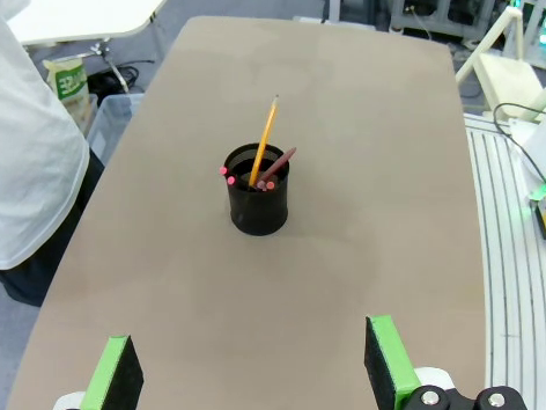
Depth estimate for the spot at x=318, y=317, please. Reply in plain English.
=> The spot at x=318, y=317 lies at roughly 515 millimetres from the camera.
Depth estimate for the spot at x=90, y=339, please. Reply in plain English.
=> The spot at x=90, y=339 lies at roughly 492 millimetres from the camera.
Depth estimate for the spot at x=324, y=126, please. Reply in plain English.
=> The spot at x=324, y=126 lies at roughly 703 millimetres from the camera.
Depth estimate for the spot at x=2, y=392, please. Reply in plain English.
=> The spot at x=2, y=392 lies at roughly 1275 millimetres from the camera.
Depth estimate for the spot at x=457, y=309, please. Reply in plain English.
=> The spot at x=457, y=309 lies at roughly 517 millimetres from the camera.
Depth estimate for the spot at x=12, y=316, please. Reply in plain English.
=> The spot at x=12, y=316 lies at roughly 1454 millimetres from the camera.
